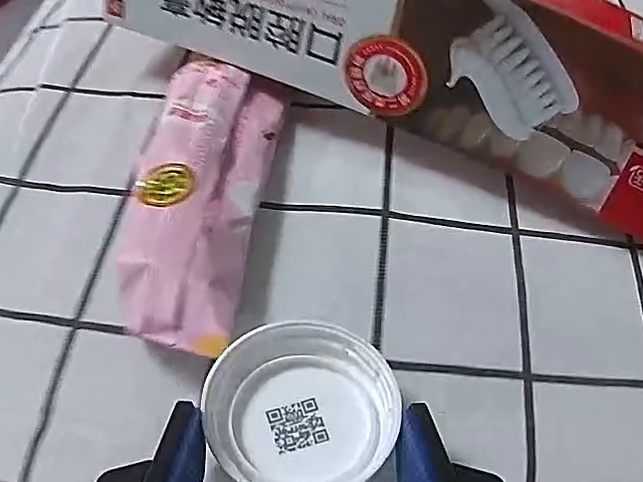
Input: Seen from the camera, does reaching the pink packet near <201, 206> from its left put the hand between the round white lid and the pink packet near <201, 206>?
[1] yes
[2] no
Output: [2]
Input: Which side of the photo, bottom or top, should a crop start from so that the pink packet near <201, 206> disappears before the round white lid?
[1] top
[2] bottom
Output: [1]
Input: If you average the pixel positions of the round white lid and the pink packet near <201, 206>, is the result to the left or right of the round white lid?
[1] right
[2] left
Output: [2]
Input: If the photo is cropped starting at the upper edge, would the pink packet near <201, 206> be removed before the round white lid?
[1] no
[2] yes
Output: [2]
